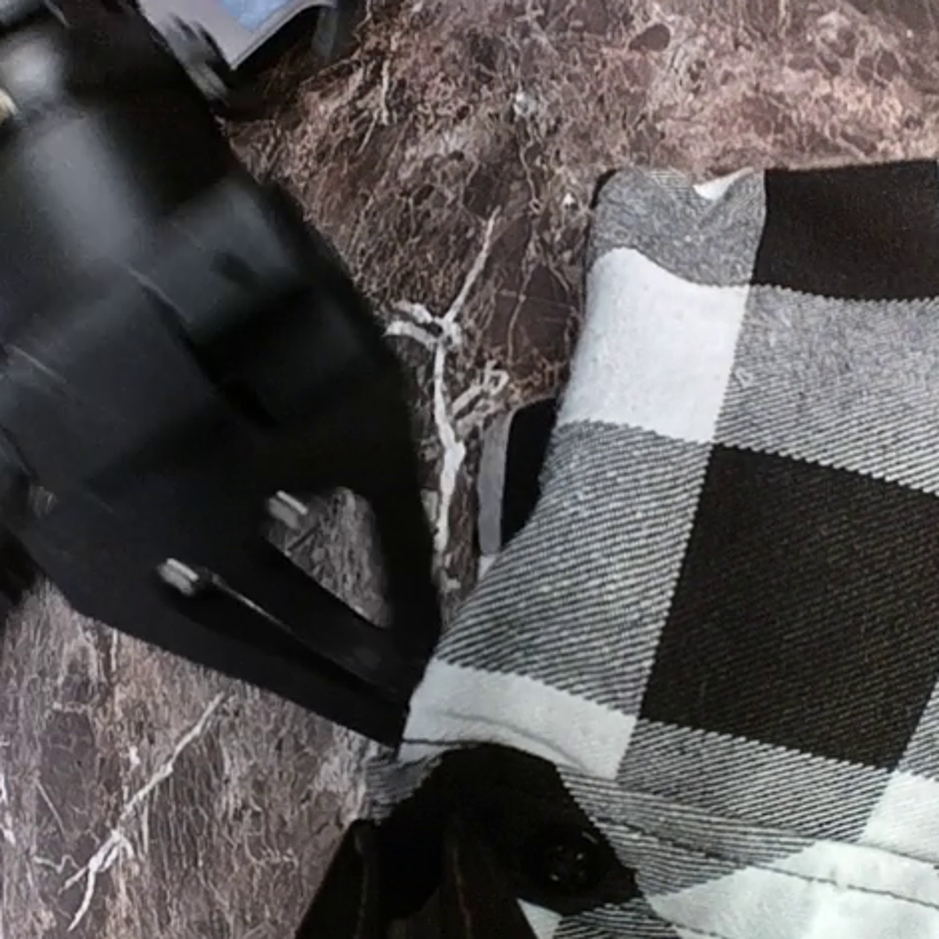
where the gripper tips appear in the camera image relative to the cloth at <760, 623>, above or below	below
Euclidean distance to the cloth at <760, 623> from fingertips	2.3 inches
